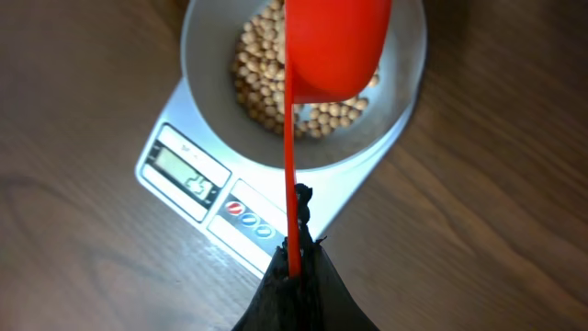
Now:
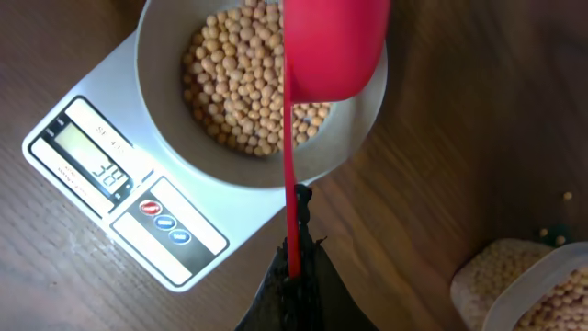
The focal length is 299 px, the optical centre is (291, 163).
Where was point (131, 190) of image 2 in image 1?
[217, 195]
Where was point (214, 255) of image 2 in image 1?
hidden
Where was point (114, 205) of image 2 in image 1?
[207, 210]
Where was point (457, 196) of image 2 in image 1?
[579, 144]
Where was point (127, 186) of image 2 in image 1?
[213, 192]
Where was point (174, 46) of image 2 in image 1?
[219, 57]
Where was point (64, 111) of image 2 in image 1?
[157, 138]
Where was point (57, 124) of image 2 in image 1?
[154, 150]
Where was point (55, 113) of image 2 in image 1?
[151, 141]
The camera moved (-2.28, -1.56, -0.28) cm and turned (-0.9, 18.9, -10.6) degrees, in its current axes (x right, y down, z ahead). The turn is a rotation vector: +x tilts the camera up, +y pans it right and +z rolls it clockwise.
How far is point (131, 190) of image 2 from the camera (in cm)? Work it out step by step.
Same point in image 1: (217, 195)
Lens distortion: small
With the camera's turn undone = (217, 195) rotated by (0.9, -18.9, 10.6) degrees = (94, 168)
Shift in x = 94 - 131 = -37 px
Pixels from centre = 94 - 291 = -197 px
Depth = (focal length · move right - pixels from centre · move ahead) / shift = (299 · (-2.28) - (-197) · (-0.28)) / (-37) = (-681.72 - 55.16) / (-37) = -736.88 / (-37) = 19.9 cm
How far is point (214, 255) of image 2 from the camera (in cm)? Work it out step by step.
Same point in image 1: hidden, so can't triangulate
Depth by eye ≈ 21.5 cm
